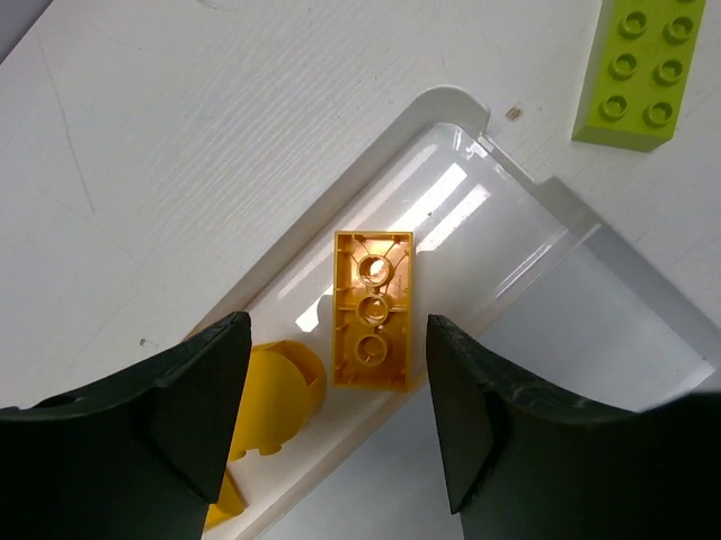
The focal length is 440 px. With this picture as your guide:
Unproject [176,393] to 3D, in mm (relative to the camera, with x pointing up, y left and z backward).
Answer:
(-24, 36, -89)

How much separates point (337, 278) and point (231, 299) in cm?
5.5

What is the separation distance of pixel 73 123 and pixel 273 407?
0.183 metres

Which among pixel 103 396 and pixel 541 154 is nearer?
pixel 103 396

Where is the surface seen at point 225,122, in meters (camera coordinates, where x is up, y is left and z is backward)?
(0.074, 0.062, -0.215)

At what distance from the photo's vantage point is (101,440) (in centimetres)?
6.3

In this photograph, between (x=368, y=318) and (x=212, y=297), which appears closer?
(x=368, y=318)

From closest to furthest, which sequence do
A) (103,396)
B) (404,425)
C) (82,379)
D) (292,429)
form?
(103,396)
(292,429)
(404,425)
(82,379)

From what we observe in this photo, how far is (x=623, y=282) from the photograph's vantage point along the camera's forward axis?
18.3 centimetres

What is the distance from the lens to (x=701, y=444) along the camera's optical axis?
0.116 ft

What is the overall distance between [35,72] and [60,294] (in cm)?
11.9

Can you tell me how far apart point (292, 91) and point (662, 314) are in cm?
19.0

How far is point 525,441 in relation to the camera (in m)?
0.062

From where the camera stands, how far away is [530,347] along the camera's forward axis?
0.188 m

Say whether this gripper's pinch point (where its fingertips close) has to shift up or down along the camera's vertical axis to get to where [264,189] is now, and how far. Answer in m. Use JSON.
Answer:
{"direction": "up", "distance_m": 0.057}

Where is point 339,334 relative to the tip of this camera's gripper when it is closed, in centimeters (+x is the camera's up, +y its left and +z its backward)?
(-0.8, 0.0, -3.2)

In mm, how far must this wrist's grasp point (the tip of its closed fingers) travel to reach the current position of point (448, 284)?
67

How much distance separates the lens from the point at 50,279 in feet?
0.758

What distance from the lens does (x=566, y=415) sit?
6.4 cm

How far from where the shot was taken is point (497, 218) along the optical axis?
0.628 ft

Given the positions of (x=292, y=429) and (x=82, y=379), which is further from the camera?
(x=82, y=379)

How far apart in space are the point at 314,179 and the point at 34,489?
0.170 m

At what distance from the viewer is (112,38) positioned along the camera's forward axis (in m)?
0.226

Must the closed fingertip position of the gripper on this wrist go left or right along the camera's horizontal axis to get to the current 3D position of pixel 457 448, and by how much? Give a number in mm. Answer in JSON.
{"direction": "right", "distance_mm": 30}

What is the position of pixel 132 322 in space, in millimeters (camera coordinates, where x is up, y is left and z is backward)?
(-24, 111, -222)

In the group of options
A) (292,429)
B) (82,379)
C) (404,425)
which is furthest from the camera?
(82,379)

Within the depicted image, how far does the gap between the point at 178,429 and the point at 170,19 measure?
21.4cm
